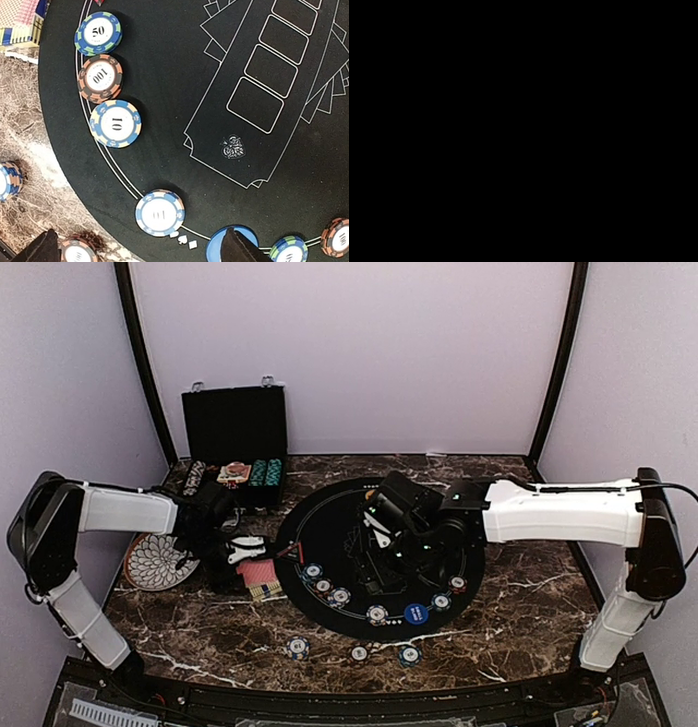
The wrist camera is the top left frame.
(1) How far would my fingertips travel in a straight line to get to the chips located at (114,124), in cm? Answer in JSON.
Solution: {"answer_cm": 12.0}
